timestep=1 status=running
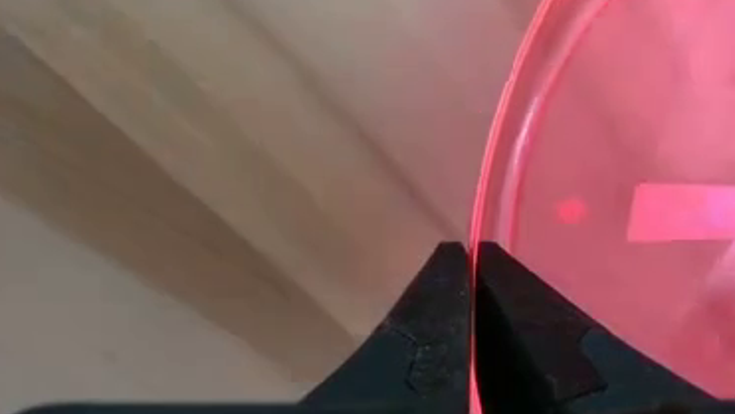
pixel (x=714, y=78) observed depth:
127 millimetres
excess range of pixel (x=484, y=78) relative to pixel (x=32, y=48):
23 millimetres
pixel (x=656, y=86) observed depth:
123 millimetres
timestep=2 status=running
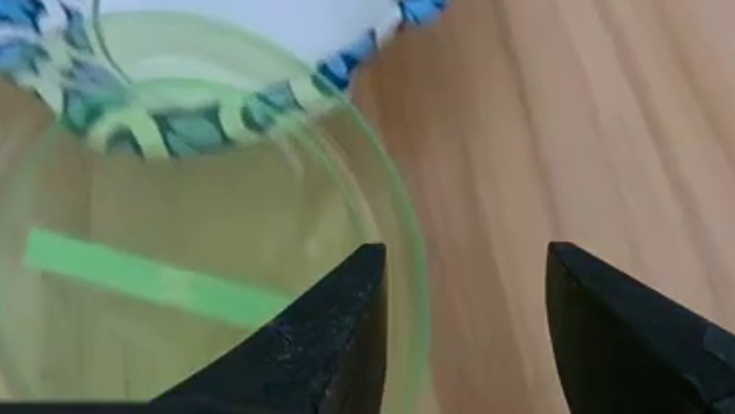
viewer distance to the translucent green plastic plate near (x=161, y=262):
227 millimetres
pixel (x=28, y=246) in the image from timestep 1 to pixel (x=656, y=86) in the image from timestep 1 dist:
116 millimetres
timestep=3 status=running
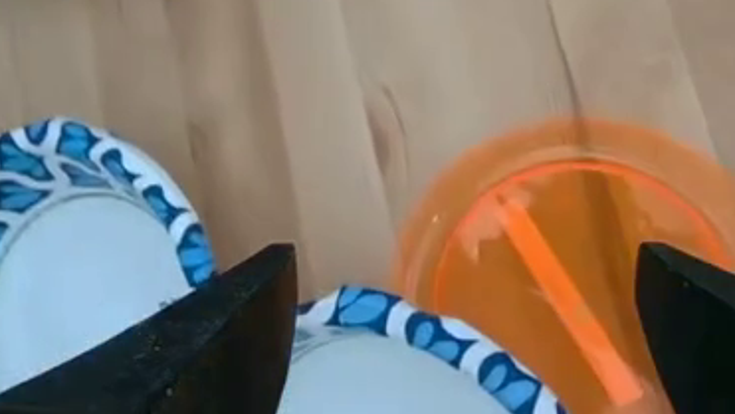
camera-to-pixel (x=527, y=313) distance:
266 millimetres
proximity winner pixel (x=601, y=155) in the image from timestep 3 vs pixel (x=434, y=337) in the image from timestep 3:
pixel (x=434, y=337) in the image from timestep 3
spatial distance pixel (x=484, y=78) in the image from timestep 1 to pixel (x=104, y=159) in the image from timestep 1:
68 millimetres
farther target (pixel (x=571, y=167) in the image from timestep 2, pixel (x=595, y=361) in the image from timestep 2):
pixel (x=571, y=167) in the image from timestep 2
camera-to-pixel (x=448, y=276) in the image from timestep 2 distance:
206 millimetres
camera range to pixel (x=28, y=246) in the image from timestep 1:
104 millimetres
